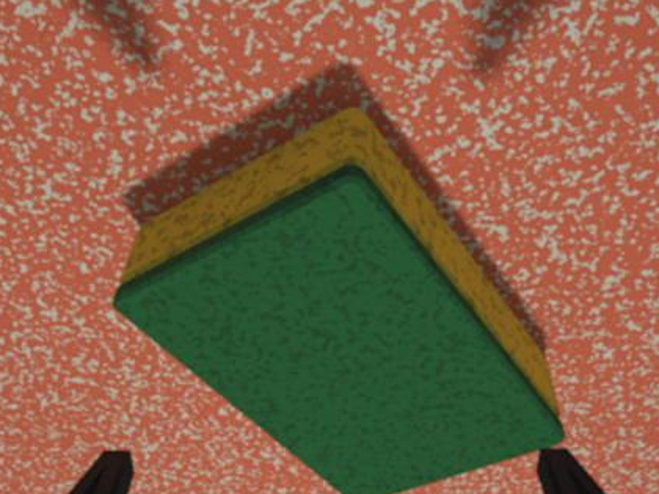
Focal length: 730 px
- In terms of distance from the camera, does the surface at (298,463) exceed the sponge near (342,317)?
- yes
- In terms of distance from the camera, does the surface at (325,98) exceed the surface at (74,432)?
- no
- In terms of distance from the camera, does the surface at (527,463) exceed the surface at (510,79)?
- yes
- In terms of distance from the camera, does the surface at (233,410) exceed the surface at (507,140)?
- yes
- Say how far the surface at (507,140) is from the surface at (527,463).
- 14 centimeters
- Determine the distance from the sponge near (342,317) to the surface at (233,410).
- 9 centimeters
